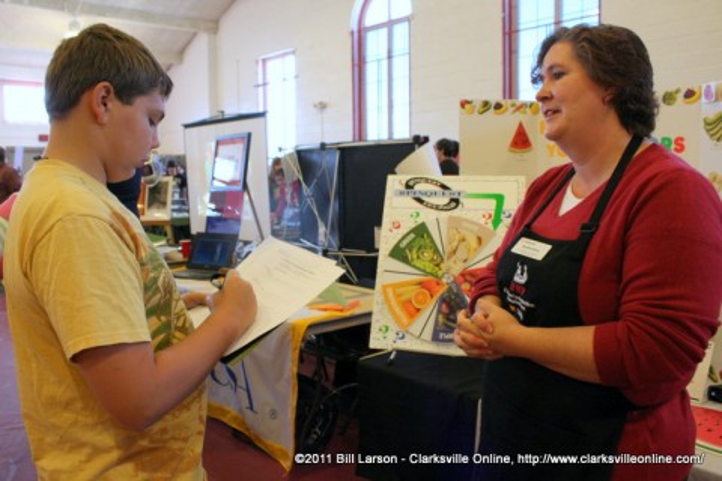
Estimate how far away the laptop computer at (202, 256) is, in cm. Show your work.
Opposite edges: (175, 277), (237, 235)
Real size ≈ 38.6 cm
Apparent size = sqrt((237 - 175)^2 + (277 - 235)^2) = 75 px
Focal length ≈ 570 px
Distance = focal length * real size / apparent size = 570 * 38.6 / 75 = 293.4 cm
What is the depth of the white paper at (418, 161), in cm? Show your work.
Opposite edges: (394, 170), (441, 170)
Real size ≈ 18.2 cm
Apparent size = 441 - 394 = 47 px
Distance = focal length * real size / apparent size = 570 * 18.2 / 47 = 220.7 cm
